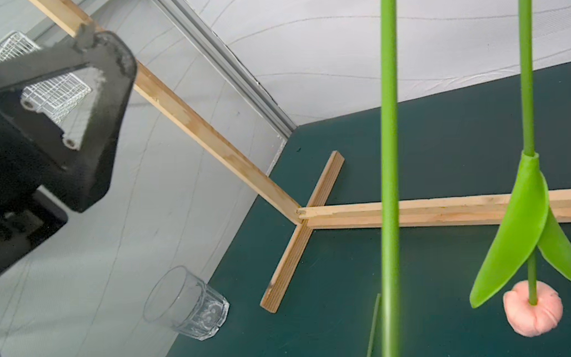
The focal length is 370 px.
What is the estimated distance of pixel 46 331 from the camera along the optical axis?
0.65 metres

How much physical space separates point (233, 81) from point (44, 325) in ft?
1.65

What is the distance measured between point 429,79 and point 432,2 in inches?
5.04

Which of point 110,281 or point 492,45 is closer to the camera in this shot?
point 492,45

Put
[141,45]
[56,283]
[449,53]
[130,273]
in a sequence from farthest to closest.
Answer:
[141,45] > [130,273] > [56,283] > [449,53]

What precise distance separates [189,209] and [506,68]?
614 mm

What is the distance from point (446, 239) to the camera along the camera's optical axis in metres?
0.42

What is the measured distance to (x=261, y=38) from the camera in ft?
2.49

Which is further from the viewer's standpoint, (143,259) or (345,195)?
(143,259)

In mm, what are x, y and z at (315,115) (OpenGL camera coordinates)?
(76, 131, -842)

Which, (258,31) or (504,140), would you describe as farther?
(258,31)

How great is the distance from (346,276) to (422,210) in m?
0.14

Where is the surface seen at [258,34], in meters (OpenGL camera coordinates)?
(-0.040, 0.254, -0.753)

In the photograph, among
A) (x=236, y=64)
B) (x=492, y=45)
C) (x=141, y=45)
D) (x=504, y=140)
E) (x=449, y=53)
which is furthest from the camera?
(x=236, y=64)

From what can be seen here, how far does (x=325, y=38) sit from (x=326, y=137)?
0.18 meters

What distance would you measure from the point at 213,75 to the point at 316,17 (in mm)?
275

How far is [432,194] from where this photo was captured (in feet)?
1.58

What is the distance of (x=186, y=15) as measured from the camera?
784 mm

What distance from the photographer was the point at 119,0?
0.74 m

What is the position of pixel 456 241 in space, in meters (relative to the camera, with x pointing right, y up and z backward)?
(0.205, -0.069, -0.410)

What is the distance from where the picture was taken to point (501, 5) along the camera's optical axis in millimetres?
473

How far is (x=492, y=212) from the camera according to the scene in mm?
370

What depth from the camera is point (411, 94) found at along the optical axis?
2.177 feet
